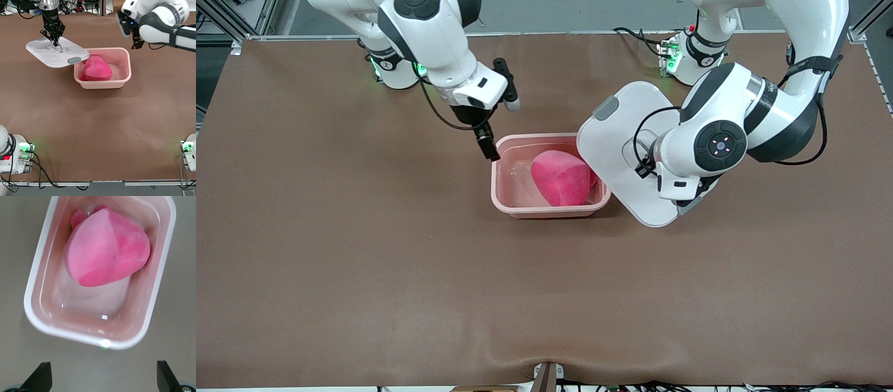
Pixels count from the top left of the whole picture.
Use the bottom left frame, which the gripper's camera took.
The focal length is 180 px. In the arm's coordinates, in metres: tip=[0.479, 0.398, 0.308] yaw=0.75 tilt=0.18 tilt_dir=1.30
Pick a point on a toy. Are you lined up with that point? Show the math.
Toy: at (106, 250)
Going straight down, the gripper lands at: (93, 321)
Gap right in the picture ≈ 0.024 m
Gap up in the picture ≈ 0.150 m
Picture right, in the arm's axes = (cos(yaw), sin(yaw)) = (cos(0.75), sin(0.75)) = (0.732, 0.682)
Picture up, in the arm's axes = (-sin(yaw), cos(yaw)) = (-0.682, 0.732)
Move = gap right * picture right + gap up * picture up = 0.024 * (0.732, 0.682) + 0.150 * (-0.682, 0.732) = (-0.085, 0.126) m
Target = tip + move = (0.479, 0.398) + (-0.085, 0.126) = (0.394, 0.524) m
Distance to move = sqrt((-0.085)^2 + 0.126^2) = 0.152 m
Lined up (within 0.02 m)? 0.152 >= 0.02, so no
